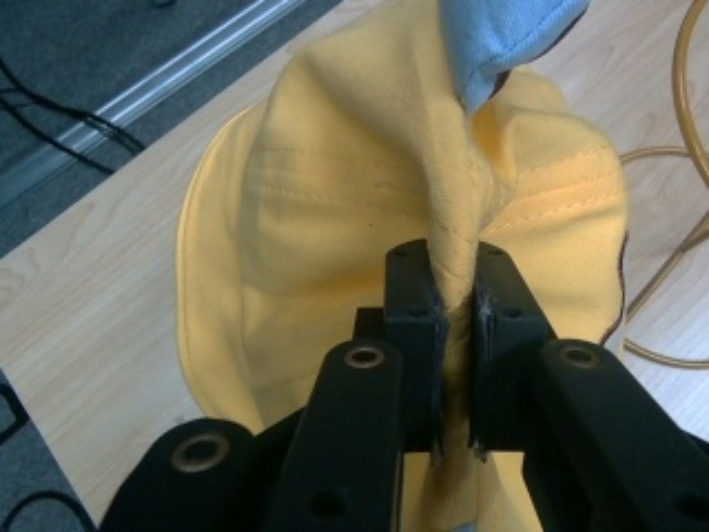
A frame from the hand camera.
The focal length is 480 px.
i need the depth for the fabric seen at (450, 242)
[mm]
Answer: About 88mm.
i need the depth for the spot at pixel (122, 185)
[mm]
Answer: About 395mm.
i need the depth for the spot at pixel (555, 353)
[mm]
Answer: About 71mm.
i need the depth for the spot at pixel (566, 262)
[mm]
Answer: About 137mm.
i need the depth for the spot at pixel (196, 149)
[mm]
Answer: About 393mm.
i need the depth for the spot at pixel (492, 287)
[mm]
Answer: About 88mm.
